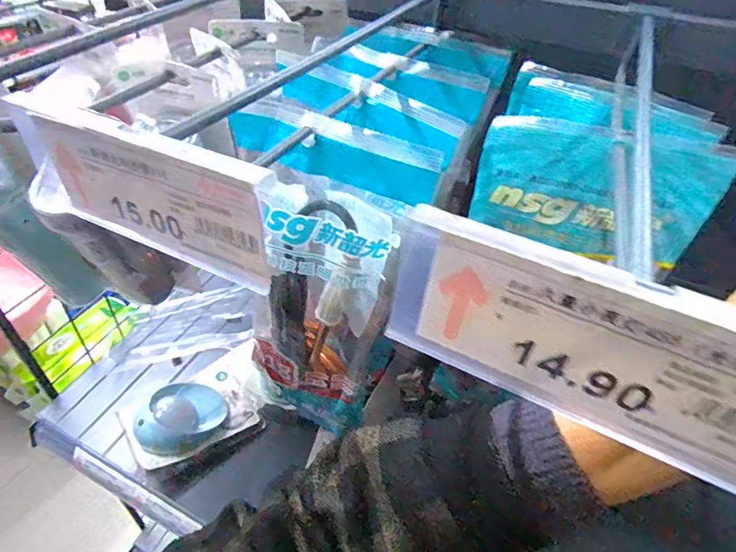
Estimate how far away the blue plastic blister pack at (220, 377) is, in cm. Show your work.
Edge pixels: (127, 443), (261, 376)
Real span ≈ 17.9 cm
Span in pixels = √((261 - 127)² + (443 - 376)²) = 150 px
Focal length ≈ 460 px
Depth = focal length · real span / span in pixels = 460 · 17.9 / 150 = 54.9 cm
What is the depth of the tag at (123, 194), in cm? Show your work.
Edge pixels: (6, 97), (267, 291)
Real span ≈ 10.8 cm
Span in pixels = √((267 - 6)² + (291 - 97)²) = 325 px
Depth = focal length · real span / span in pixels = 460 · 10.8 / 325 = 15.3 cm
